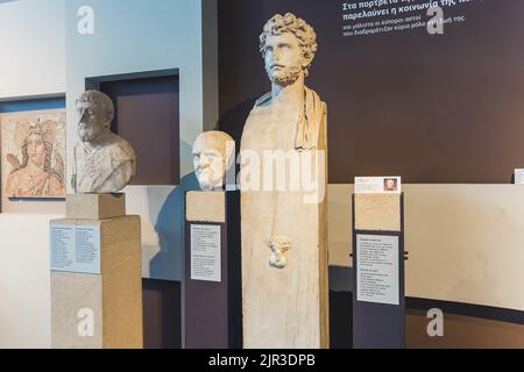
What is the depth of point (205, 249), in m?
2.572
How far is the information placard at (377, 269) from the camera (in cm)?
214.1
